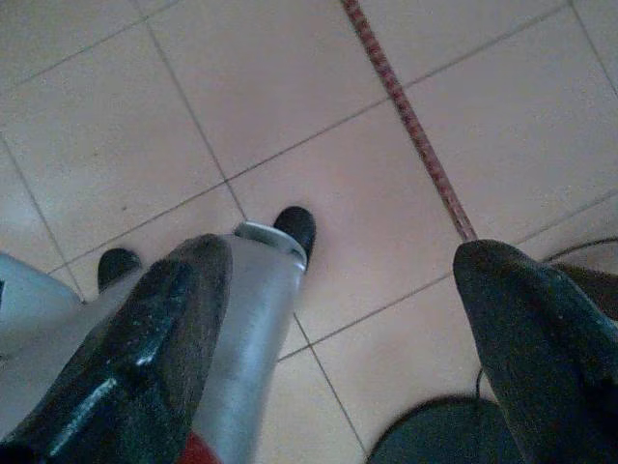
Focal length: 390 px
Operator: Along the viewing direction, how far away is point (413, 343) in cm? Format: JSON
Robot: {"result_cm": 64.4}
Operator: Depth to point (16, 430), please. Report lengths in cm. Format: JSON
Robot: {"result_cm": 5.3}
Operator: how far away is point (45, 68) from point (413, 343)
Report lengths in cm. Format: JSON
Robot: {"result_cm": 74.4}
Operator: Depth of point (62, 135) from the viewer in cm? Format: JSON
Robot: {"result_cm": 62.3}
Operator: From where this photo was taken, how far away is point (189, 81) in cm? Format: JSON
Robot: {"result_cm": 61.9}
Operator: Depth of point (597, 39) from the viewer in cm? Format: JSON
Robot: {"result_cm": 62.9}
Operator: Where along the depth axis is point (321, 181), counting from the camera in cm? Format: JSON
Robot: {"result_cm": 63.3}
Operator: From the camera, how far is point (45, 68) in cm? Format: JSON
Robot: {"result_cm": 62.5}
